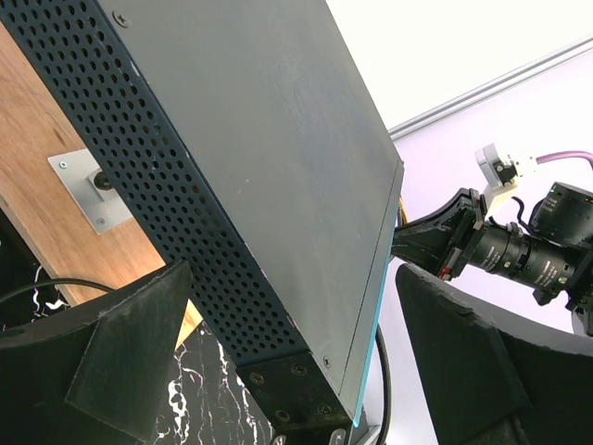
<question>Figure out whether the spot at (39, 361) or the spot at (390, 272) is nearer the camera.</question>
<answer>The spot at (39, 361)</answer>
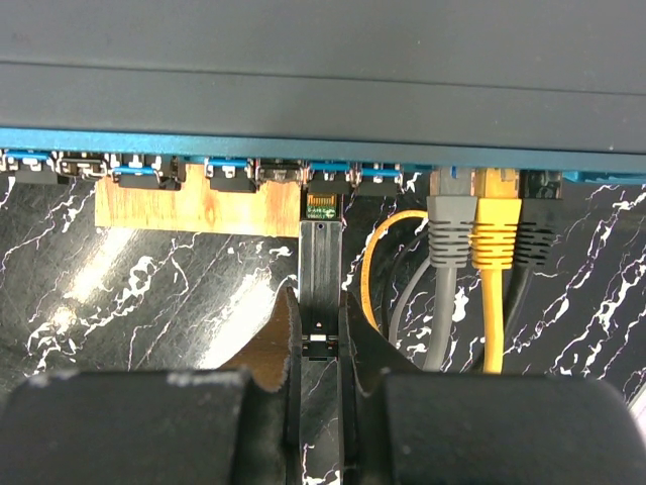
<question>Figure out whether the spot at (88, 173) or the spot at (338, 469) is nearer the camera.</question>
<answer>The spot at (88, 173)</answer>
